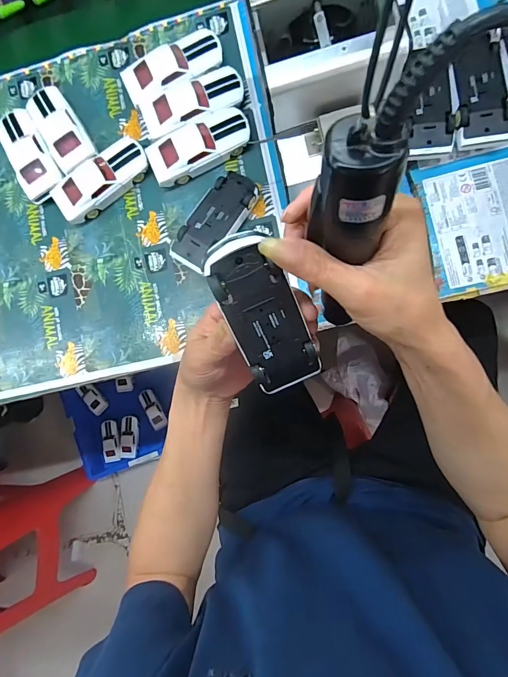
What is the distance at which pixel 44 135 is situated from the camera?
1.608ft

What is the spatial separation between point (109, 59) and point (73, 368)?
0.428 m

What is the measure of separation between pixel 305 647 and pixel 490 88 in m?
0.555

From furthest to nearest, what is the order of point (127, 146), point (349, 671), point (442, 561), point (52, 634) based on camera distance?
point (52, 634) > point (127, 146) > point (442, 561) > point (349, 671)

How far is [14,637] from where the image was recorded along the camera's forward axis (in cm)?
136.7

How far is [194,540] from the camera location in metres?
0.395

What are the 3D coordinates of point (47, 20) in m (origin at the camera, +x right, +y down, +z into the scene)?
(-0.308, -0.475, 0.558)

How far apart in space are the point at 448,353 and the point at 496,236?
0.254m

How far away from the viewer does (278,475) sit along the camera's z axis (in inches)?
24.06

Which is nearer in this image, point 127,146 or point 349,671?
point 349,671

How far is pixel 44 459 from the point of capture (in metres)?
1.348

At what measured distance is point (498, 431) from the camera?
300 millimetres

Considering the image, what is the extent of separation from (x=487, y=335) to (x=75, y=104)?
0.771 meters

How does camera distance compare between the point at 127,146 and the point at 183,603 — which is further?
the point at 127,146

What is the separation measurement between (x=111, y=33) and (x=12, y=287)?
418 mm

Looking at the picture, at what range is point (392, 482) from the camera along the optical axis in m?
0.531

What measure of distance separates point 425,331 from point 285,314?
0.307 ft

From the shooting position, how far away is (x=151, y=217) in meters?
0.492

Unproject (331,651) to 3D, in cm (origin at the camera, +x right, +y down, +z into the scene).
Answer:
(5.4, 21.8, 26.1)

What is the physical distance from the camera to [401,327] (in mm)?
235

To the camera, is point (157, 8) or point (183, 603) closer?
point (183, 603)

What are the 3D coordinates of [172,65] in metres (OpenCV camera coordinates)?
(-0.102, -0.341, 0.466)

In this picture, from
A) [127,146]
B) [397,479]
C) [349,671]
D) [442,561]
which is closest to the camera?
[349,671]
